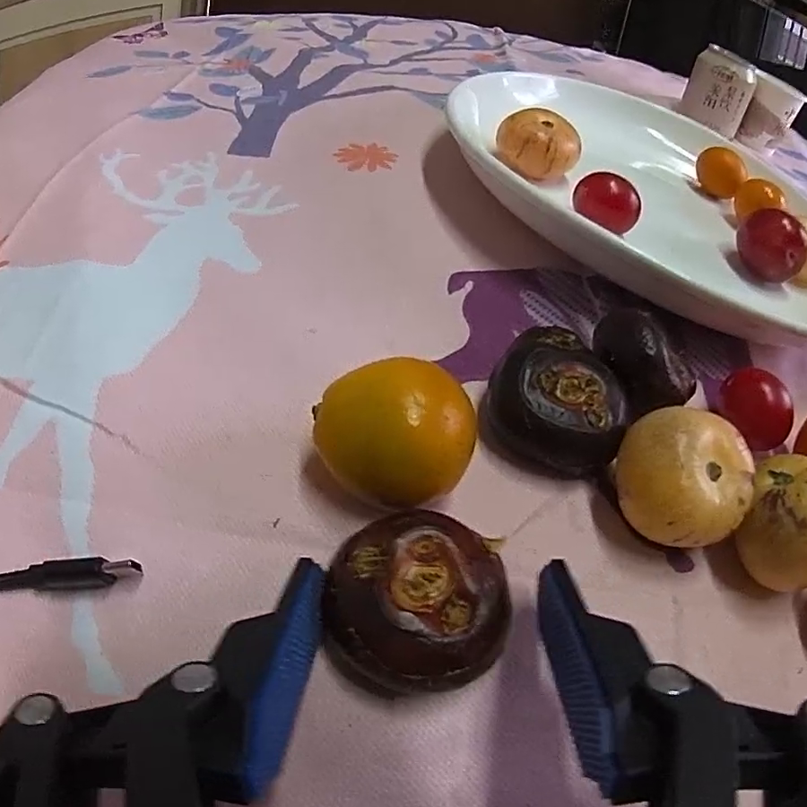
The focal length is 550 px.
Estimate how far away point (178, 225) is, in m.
0.199
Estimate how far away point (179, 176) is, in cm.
22.3
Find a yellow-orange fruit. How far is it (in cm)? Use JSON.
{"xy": [394, 429], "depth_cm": 12.1}
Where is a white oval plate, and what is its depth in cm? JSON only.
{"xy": [617, 269], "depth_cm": 18.9}
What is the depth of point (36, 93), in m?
0.279
